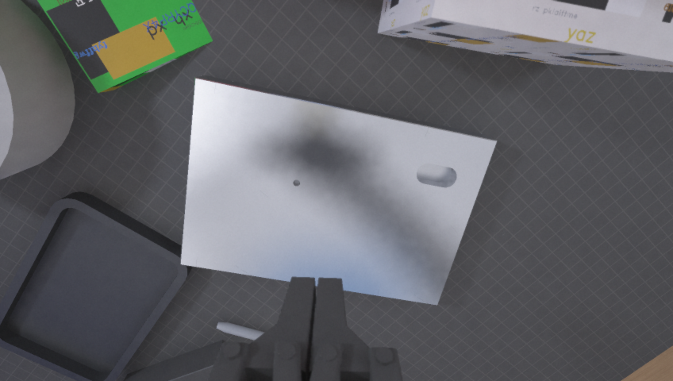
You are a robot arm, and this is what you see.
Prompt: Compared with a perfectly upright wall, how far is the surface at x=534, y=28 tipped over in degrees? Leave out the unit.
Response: 90

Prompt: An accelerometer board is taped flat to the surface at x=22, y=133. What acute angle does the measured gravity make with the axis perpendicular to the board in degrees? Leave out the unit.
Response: 90

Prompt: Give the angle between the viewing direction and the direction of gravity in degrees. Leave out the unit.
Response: 21

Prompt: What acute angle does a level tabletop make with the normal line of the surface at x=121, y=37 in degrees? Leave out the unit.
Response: 76

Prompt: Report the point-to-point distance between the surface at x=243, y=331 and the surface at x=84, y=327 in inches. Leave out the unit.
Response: 4.6

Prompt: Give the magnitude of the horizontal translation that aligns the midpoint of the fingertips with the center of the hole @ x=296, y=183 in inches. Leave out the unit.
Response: 0.6

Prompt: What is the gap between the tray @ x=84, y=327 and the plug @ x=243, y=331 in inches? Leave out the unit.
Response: 1.5

